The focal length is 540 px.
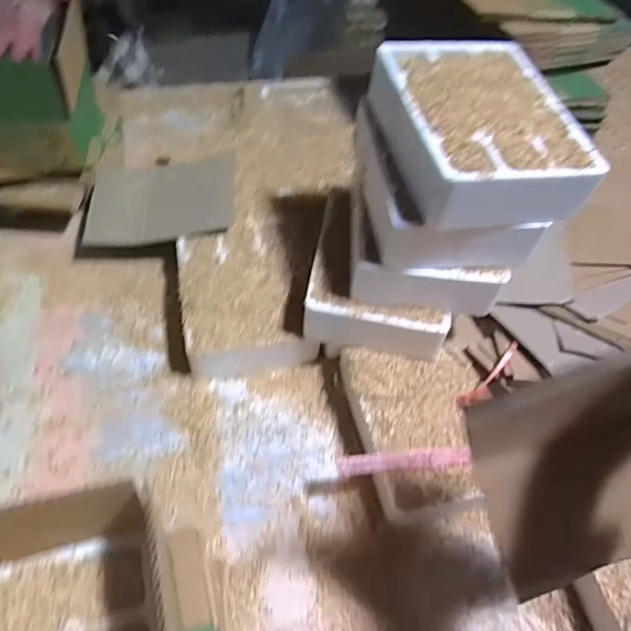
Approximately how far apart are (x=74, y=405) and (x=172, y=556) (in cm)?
30.9

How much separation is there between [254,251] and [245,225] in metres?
0.061

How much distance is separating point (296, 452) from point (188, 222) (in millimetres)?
405

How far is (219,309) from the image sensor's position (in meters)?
0.743

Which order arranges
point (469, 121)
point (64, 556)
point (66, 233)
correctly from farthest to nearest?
1. point (66, 233)
2. point (469, 121)
3. point (64, 556)

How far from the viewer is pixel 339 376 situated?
76.8 cm

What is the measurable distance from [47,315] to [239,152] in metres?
0.430

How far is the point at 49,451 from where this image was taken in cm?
68.0

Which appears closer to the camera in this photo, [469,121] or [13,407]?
[469,121]

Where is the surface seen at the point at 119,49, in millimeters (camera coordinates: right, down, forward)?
(-406, -551, 1109)

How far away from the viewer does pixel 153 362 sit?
30.34 inches

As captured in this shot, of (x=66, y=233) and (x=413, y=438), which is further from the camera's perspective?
(x=66, y=233)

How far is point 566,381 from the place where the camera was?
0.353 metres

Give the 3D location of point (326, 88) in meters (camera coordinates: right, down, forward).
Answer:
(0.028, -0.549, 1.299)

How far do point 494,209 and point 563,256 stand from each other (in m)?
0.309

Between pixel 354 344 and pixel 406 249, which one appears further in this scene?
pixel 354 344

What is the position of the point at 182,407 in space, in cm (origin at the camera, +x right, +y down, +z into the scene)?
(-18.1, 12.6, 73.1)

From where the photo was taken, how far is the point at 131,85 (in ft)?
3.848

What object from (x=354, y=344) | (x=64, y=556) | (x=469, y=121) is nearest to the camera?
(x=64, y=556)

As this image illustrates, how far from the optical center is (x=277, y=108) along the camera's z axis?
3.924 ft

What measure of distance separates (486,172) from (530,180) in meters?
0.048

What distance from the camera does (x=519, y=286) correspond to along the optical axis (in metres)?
0.837

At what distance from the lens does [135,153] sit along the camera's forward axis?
1.001 meters
